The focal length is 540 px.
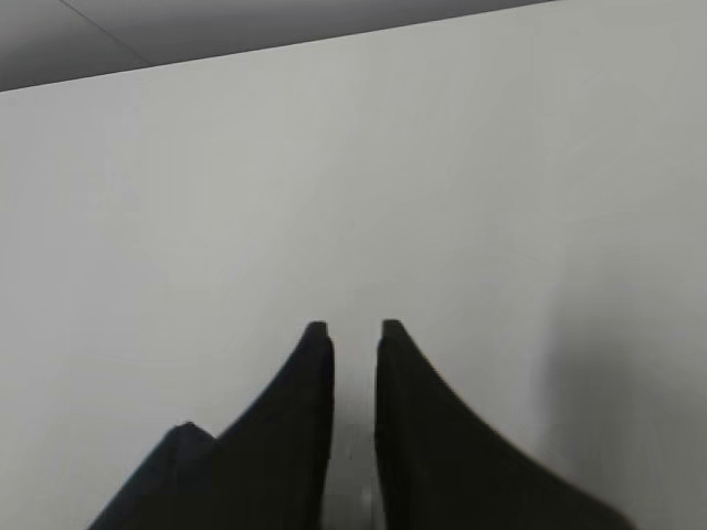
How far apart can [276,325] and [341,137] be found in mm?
107

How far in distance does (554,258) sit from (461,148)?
2.79 inches

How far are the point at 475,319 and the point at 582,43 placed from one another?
0.136m

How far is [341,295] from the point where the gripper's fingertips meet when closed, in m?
0.148

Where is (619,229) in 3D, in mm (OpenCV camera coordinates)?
(106, -6, 221)

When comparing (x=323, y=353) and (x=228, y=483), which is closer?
(x=228, y=483)

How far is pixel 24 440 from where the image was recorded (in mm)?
343

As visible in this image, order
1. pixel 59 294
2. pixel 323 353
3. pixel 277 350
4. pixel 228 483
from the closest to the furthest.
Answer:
pixel 228 483 < pixel 323 353 < pixel 277 350 < pixel 59 294

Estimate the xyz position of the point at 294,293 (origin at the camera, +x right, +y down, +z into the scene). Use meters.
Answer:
(-0.032, 0.025, 0.283)

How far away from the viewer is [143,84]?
39.0 cm

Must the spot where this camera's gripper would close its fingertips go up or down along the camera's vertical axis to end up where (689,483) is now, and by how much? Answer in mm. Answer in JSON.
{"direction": "down", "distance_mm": 55}

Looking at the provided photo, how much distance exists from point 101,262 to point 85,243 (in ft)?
0.078

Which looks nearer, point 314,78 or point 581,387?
point 581,387

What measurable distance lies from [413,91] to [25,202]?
12.38 inches

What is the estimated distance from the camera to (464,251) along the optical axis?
0.809 feet

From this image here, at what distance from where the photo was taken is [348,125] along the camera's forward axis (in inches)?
11.72

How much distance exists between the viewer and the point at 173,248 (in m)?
0.332

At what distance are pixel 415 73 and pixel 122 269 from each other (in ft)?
0.717

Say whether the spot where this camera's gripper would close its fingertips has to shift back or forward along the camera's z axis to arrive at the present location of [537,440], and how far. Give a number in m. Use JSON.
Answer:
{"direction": "forward", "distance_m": 0.087}

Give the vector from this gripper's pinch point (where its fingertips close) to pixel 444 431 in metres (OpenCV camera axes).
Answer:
(0.014, 0.001, -0.045)

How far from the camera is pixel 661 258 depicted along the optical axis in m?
0.210

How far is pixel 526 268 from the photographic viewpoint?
0.232 m

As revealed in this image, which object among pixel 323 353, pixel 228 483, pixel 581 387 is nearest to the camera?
pixel 228 483

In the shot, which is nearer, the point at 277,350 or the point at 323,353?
the point at 323,353

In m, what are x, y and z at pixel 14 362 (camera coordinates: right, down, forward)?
(-0.231, 0.080, 0.370)

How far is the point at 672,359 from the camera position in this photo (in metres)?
0.197

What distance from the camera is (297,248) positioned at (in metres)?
0.290
